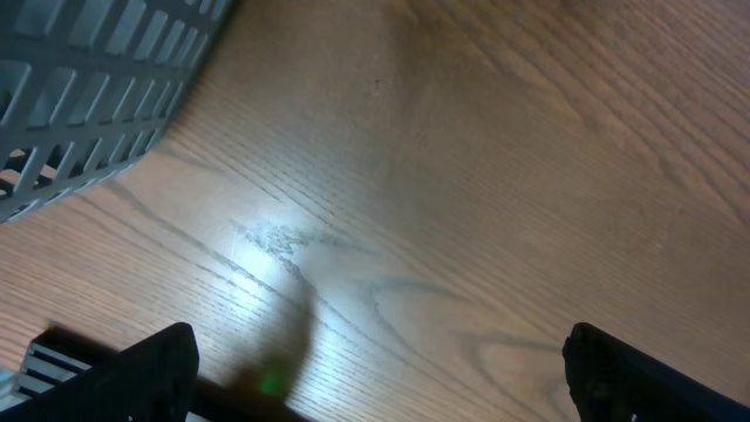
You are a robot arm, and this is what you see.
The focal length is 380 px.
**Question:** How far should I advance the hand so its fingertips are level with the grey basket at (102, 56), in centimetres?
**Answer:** 10.0

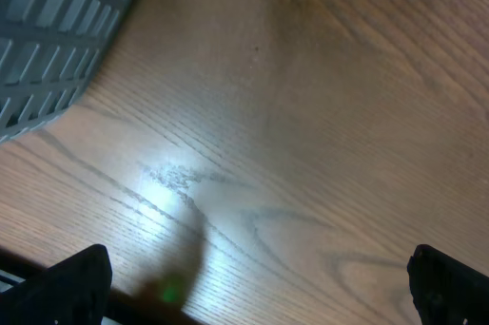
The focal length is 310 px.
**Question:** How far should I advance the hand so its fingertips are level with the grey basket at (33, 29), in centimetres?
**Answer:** 10.1

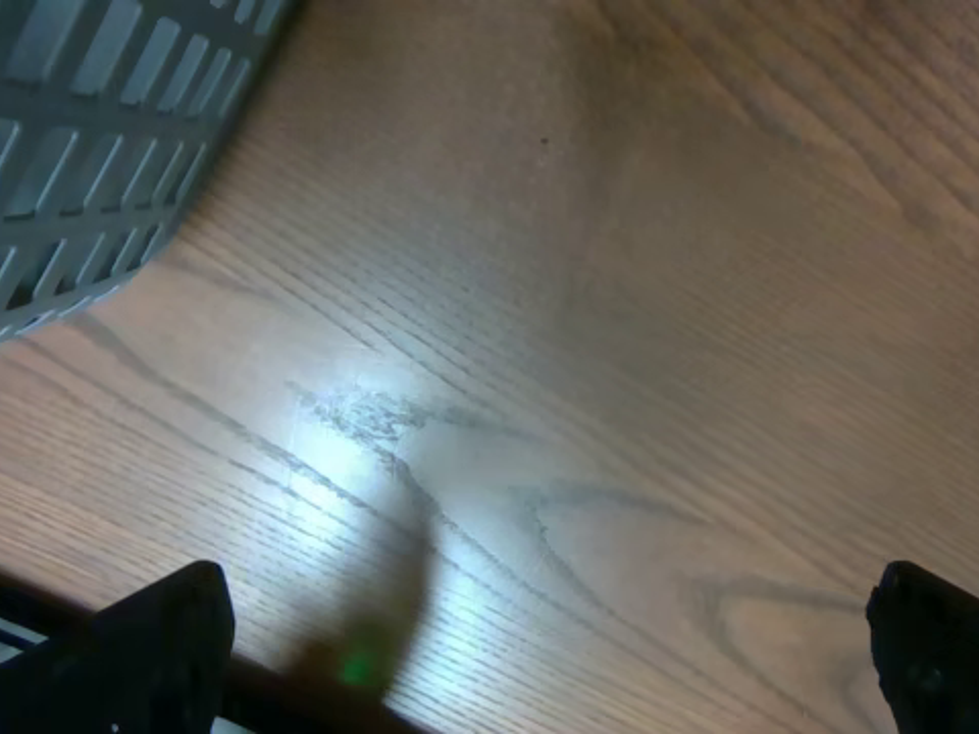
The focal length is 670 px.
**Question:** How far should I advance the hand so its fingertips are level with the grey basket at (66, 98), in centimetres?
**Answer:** 10.0

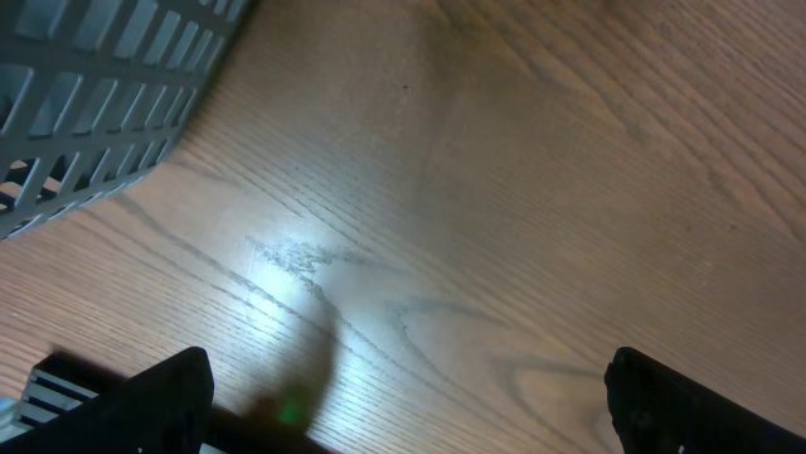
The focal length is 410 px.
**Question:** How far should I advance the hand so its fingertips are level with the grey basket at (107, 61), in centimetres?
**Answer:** 9.9

